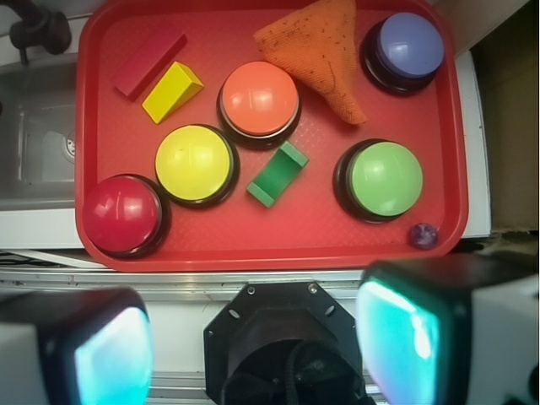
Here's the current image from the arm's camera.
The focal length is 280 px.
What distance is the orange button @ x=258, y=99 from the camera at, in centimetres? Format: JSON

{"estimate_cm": 26.0}

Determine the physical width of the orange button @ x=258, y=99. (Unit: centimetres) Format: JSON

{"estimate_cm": 7.0}

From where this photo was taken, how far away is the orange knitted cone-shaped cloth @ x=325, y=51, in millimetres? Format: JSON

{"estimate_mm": 244}

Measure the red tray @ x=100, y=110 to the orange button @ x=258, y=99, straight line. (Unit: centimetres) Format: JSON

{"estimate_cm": 17.5}

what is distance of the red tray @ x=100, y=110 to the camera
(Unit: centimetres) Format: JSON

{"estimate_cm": 29.4}

